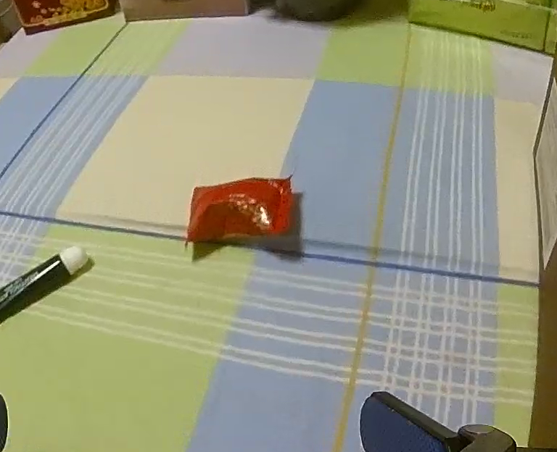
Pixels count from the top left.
### What's the range from the camera to the red snack packet at (241, 218)?
31.0 cm.

### the camera and the white cap at (73, 258) more than 20 cm apart?
Yes.

### Please verify whether the lens is less than 13 cm from pixel (515, 346).
No.

### Depth order question: does pixel (283, 343) come after pixel (393, 30) going away from the camera?
No.

### Of pixel (501, 250) and pixel (122, 17), which lies nearer to the camera?
Pixel (501, 250).

### Find the depth of pixel (148, 315).
29.6 cm.

### Find the distance between the red snack packet at (241, 218) and the white cap at (73, 258).
10.5 cm.

